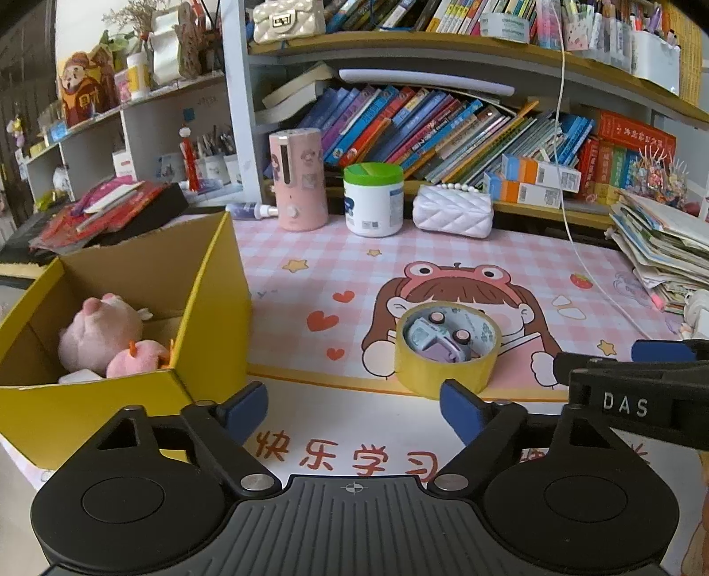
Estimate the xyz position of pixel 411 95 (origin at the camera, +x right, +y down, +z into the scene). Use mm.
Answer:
(101, -387, 513)

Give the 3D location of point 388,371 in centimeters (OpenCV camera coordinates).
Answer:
(2.9, 5.8, 29.2)

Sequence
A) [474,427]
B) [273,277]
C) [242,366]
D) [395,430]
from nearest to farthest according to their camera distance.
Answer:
[474,427], [395,430], [242,366], [273,277]

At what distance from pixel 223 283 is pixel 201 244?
3.72 inches

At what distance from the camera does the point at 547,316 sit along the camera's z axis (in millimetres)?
342

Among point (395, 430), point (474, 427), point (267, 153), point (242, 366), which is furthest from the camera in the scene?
point (267, 153)

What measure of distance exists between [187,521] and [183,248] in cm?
32.6

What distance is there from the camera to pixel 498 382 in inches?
10.74

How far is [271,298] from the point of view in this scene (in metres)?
0.389

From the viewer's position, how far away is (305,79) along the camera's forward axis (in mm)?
507

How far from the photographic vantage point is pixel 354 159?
0.593 m

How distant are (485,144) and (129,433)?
0.629 m

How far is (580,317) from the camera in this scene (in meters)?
0.337

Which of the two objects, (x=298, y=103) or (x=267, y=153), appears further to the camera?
(x=267, y=153)

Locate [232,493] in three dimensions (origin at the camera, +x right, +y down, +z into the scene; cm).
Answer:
(-2.6, 3.9, 5.8)

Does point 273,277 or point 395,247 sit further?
point 395,247

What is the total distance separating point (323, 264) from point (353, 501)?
1.329ft

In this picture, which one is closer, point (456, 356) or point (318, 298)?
point (456, 356)

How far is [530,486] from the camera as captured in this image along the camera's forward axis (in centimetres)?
5.4

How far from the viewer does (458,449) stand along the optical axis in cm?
22.4

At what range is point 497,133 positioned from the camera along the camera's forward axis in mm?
502

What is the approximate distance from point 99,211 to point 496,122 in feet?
2.777

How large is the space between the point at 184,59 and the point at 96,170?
0.750 meters
